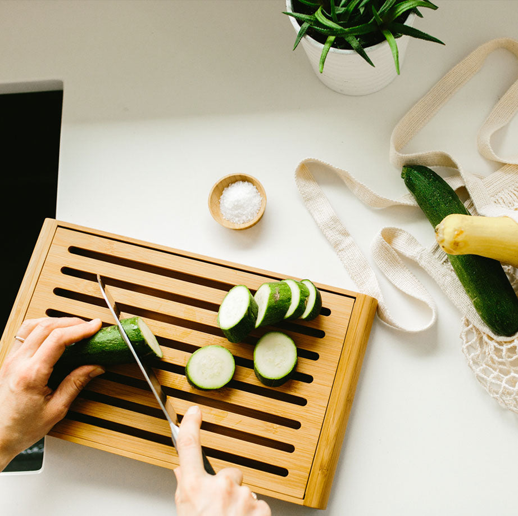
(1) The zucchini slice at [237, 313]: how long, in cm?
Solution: 6.1 cm
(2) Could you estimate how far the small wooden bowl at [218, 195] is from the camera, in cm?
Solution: 92.8 cm
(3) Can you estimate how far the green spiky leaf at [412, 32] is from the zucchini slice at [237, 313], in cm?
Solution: 33.9 cm
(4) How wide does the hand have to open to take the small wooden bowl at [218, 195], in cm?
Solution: 6.4 cm
